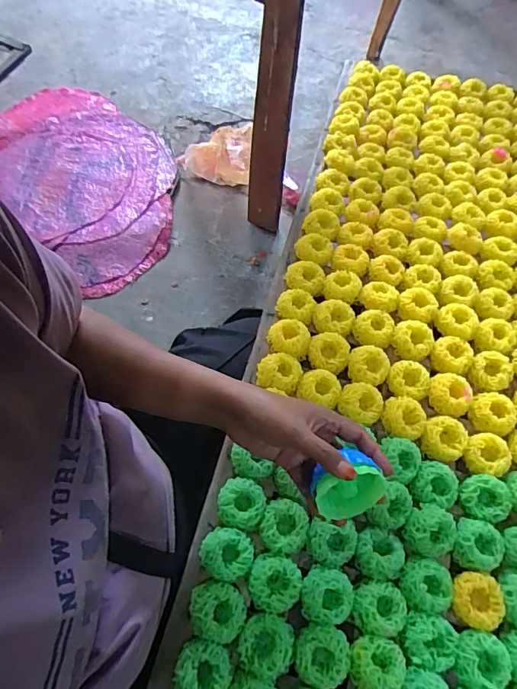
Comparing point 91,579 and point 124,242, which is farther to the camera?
point 124,242

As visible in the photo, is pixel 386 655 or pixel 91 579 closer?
pixel 91 579

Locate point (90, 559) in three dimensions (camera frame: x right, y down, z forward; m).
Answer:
(-0.121, 0.155, 0.335)

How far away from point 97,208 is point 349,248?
1.987ft

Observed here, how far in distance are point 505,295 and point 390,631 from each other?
1.466 feet

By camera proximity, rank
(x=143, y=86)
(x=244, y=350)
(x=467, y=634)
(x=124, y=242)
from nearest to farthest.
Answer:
(x=467, y=634) → (x=244, y=350) → (x=124, y=242) → (x=143, y=86)

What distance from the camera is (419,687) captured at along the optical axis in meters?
0.423

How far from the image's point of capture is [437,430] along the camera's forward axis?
54.0 cm

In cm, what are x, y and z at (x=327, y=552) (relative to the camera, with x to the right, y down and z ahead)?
(7.0, 21.0, 46.9)

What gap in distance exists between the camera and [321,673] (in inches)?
16.69

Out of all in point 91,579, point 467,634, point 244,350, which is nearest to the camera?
point 91,579

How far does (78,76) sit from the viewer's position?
121.3cm

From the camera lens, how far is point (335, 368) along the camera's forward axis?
565 mm

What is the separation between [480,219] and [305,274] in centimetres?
30.1

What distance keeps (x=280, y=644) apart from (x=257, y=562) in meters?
0.072

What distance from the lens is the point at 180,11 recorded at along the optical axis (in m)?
1.371

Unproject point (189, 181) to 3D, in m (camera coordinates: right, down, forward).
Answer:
(-0.159, -0.376, 1.071)

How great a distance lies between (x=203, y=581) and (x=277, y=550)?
0.078m

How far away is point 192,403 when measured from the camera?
1.361ft

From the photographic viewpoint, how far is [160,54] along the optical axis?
126.2 cm

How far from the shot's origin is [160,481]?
0.502m

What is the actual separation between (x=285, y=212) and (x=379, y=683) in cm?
86.2

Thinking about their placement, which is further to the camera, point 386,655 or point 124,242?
point 124,242
